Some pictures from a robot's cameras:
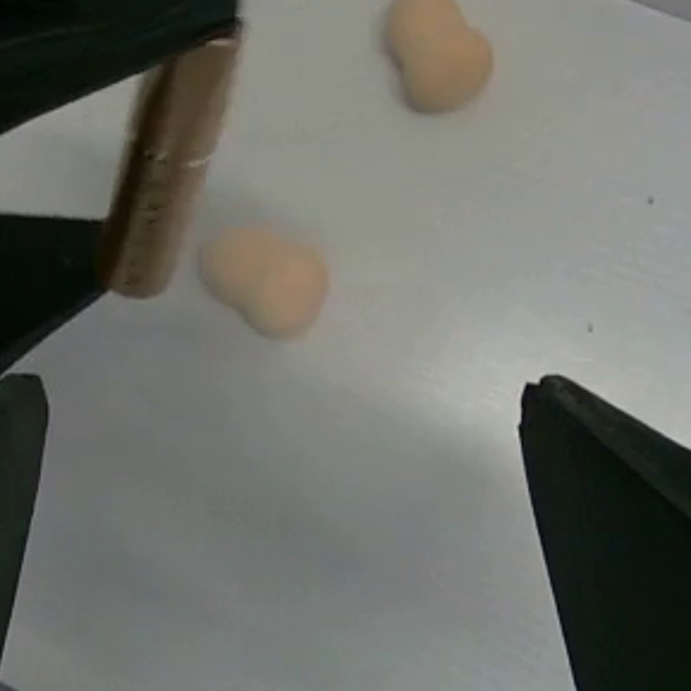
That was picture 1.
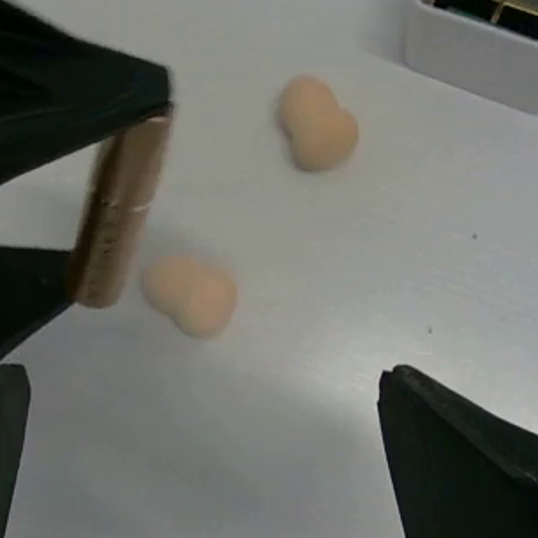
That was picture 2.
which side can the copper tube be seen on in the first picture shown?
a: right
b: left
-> b
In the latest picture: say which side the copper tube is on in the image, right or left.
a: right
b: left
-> b
